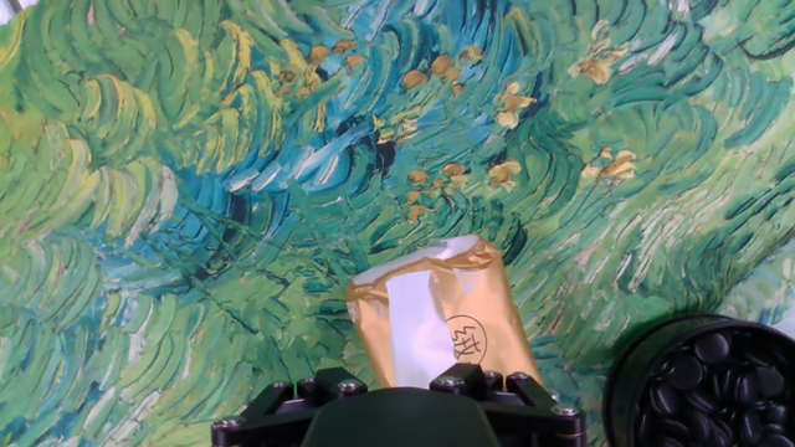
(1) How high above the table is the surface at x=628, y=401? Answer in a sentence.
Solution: It's 4.2 cm up.
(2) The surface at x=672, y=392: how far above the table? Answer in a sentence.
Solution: Its height is 4.3 cm.
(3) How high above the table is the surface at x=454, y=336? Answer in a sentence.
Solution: It's 6.3 cm up.
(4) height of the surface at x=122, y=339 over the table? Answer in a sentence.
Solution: It's 0.0 cm up.
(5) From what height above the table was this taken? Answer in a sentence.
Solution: The camera is at 37.7 cm.
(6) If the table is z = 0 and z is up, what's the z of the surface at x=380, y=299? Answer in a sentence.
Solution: It's 5.0 cm up.
